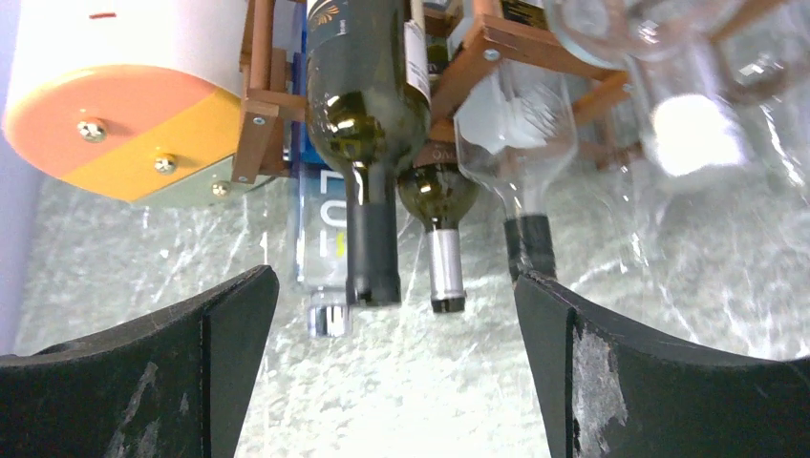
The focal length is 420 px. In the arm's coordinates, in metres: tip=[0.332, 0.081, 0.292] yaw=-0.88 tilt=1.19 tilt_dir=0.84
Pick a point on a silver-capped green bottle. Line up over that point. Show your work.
Silver-capped green bottle: at (435, 205)
Spot straight below the gripper: (513, 323)
Error right in the picture ≈ -0.046 m
Error up in the picture ≈ 0.095 m
Picture right, in the arm's axes = (cos(yaw), sin(yaw)) = (cos(-0.88), sin(-0.88)) = (0.637, -0.771)
Picture up, in the arm's axes = (-sin(yaw), cos(yaw)) = (0.771, 0.637)
Move = error right × picture right + error up × picture up = -0.046 × (0.637, -0.771) + 0.095 × (0.771, 0.637) = (0.044, 0.096) m
Target = tip + move = (0.332, 0.081) + (0.044, 0.096) = (0.376, 0.177) m
Length of the move = √(0.044² + 0.096²) = 0.106 m
Lined up to begin with (within 0.02 m)? 0.106 ≥ 0.02, so no
